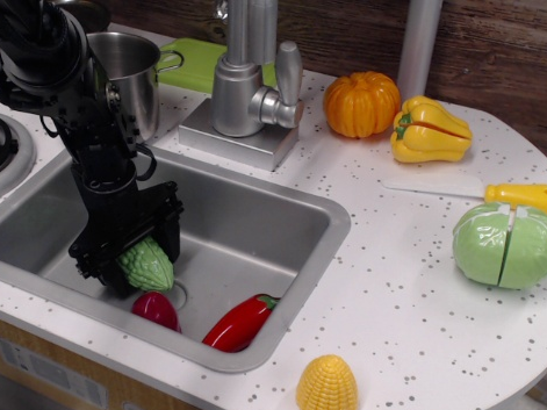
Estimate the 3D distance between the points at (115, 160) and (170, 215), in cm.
8.6
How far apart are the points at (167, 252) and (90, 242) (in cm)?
8.4
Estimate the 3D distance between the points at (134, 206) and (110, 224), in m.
0.023
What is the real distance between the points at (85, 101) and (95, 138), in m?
0.068
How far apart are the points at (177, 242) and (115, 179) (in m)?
0.100
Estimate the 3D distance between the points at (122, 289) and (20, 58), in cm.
24.1
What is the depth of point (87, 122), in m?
0.456
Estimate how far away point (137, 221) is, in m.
0.545
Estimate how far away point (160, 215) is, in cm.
57.2
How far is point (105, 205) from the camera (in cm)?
52.0
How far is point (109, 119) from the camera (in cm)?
45.9
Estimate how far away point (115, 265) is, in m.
0.549
